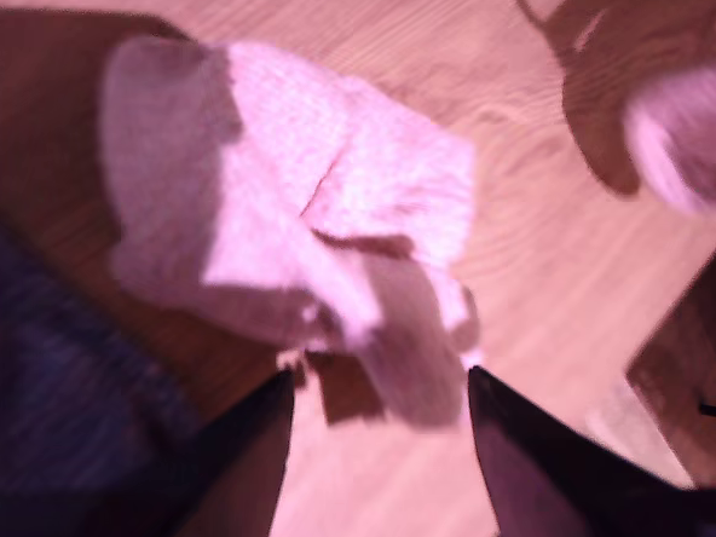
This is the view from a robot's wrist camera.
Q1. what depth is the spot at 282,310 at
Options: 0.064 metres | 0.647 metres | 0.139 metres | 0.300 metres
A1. 0.139 metres

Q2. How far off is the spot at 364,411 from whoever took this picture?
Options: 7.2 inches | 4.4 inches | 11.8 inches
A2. 7.2 inches

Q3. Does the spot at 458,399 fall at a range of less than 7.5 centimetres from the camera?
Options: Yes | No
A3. No

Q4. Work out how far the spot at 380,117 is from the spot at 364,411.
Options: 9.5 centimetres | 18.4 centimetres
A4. 9.5 centimetres

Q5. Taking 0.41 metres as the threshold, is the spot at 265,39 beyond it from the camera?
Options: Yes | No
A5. No

